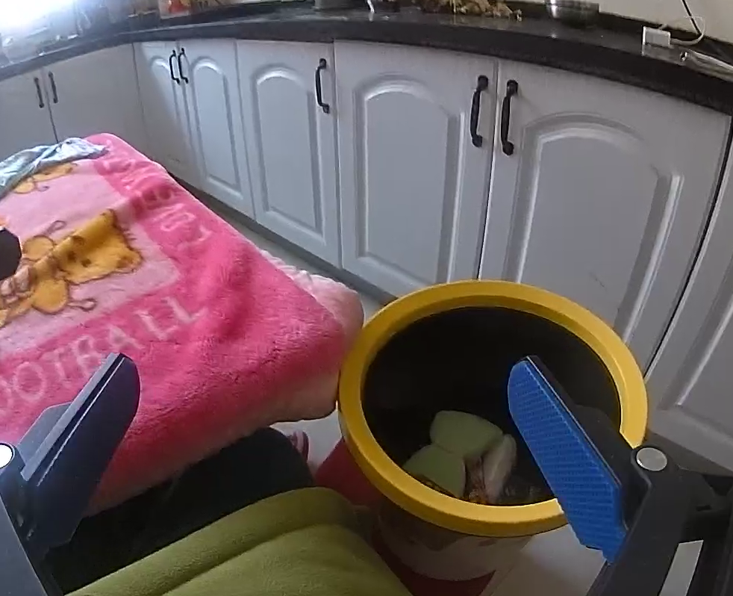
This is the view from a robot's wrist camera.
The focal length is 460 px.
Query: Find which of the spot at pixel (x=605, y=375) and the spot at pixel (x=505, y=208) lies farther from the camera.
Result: Probably the spot at pixel (x=505, y=208).
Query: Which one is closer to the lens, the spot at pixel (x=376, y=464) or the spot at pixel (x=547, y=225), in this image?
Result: The nearer one is the spot at pixel (x=376, y=464).
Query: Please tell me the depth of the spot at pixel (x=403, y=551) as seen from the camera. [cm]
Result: About 43.9 cm.
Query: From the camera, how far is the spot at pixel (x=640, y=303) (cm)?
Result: About 68.0 cm from the camera.
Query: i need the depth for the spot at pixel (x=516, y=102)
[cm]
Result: Looks like 66.9 cm.
